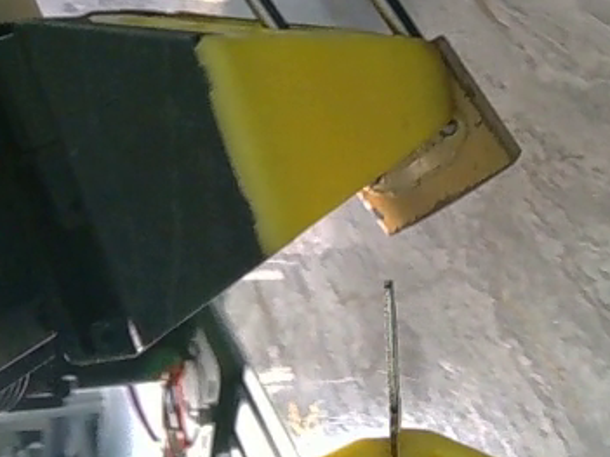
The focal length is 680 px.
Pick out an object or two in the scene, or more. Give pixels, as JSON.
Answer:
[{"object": "key", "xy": [391, 369]}]

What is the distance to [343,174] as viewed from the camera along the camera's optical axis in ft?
0.354

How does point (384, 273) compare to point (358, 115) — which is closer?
point (358, 115)

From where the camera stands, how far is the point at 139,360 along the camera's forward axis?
40.8cm

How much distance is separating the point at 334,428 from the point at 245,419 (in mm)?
103

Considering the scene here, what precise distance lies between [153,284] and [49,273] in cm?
2.6

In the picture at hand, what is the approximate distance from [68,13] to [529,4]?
1.871 feet

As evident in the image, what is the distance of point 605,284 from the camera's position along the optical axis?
0.129 metres

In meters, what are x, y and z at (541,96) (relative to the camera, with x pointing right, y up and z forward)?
(0.053, 0.030, 0.147)

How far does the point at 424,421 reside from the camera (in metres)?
0.189

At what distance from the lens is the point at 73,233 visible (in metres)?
0.127

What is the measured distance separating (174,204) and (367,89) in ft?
0.119

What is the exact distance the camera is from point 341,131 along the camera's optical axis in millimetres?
107

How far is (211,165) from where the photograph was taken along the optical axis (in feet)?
0.355

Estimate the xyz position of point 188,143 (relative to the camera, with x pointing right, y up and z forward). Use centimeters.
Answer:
(-1.8, 1.3, 10.8)

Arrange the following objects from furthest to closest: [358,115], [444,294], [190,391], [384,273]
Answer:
[190,391] → [384,273] → [444,294] → [358,115]

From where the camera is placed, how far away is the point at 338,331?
0.243 meters
